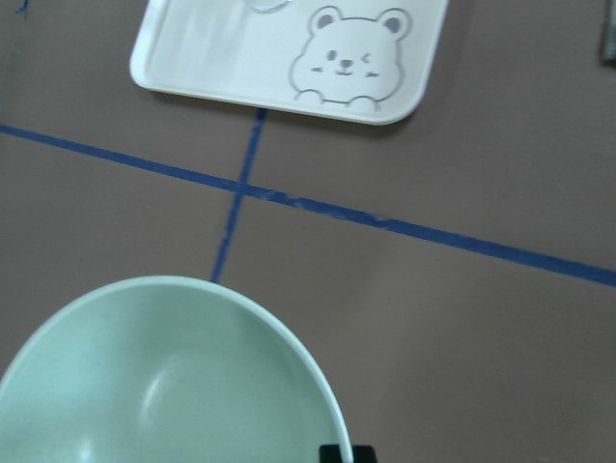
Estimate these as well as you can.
**I'm trying to figure out how much farther back the point at (301, 258) is than the point at (147, 358). Any idea?
a: 528 mm
b: 100 mm
c: 303 mm
d: 174 mm**
d

**how about the point at (419, 54), is it farther than 600 mm from the camera
a: No
b: Yes**
a

**Camera distance of the point at (43, 281)?
a: 479 mm
b: 783 mm**
a

**Does the point at (220, 127) lie beyond 670 mm of the camera?
a: Yes
b: No**
b

**Which lies at a shorter distance from the camera: the point at (189, 176) or the point at (39, 130)?
a: the point at (189, 176)
b: the point at (39, 130)**
a

**how far is the point at (43, 281) from the point at (301, 258) in real life
a: 524 mm
b: 301 mm**
b

